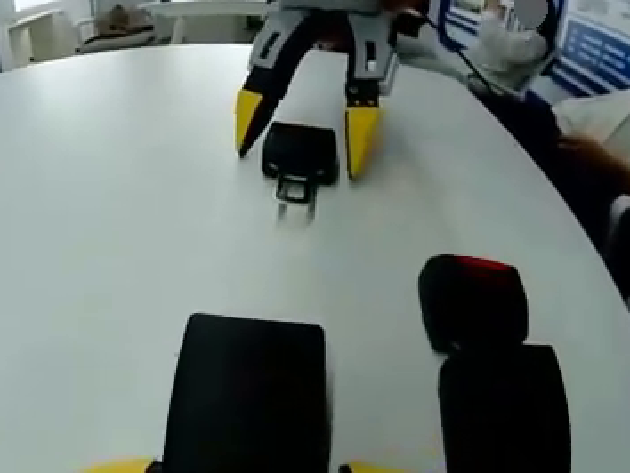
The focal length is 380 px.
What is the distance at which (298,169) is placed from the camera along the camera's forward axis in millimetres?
245

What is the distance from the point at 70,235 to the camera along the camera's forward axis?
0.19m

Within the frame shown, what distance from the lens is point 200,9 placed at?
160.0cm

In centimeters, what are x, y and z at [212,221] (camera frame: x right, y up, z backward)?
(-6.0, 0.9, -21.6)

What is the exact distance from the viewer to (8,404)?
0.358ft

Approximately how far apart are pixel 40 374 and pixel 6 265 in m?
0.09

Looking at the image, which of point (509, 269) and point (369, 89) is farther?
point (369, 89)

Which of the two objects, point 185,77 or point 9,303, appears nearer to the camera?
point 9,303

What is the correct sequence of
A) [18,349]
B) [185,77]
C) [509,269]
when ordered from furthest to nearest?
[185,77]
[509,269]
[18,349]

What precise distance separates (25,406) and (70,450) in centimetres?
3.2

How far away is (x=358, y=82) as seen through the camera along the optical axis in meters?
0.25

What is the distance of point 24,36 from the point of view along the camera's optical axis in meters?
2.83

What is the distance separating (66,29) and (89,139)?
4297 millimetres

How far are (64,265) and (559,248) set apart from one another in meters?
0.34

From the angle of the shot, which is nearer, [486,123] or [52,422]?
[52,422]

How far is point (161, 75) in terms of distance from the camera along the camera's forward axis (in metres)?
0.45

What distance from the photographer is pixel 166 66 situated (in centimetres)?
47.8

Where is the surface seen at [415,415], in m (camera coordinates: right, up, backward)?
(0.045, -0.072, -0.141)

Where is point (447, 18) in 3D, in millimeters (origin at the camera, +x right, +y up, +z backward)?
(1575, 2443, -3541)

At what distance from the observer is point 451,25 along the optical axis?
346.2 cm

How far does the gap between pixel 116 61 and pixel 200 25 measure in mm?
1703

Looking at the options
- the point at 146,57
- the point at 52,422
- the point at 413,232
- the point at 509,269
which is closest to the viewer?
the point at 52,422

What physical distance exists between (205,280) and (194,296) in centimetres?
1.1
